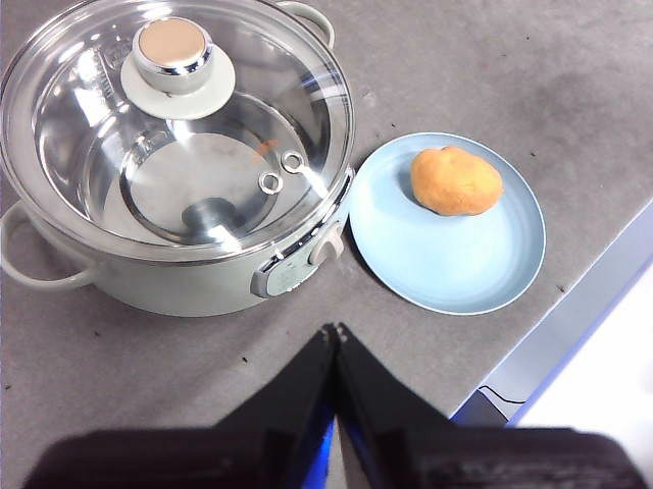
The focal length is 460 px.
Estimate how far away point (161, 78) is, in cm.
28.0
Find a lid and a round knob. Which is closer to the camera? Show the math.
Lid: pixel (255, 99), depth ~ 41.0 cm
Round knob: pixel (170, 48), depth ~ 27.8 cm
Depths: 27.8 < 41.0
Closer: round knob
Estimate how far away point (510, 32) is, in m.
0.609
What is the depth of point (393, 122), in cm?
52.4
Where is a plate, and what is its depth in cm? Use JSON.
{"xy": [450, 264], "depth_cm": 45.5}
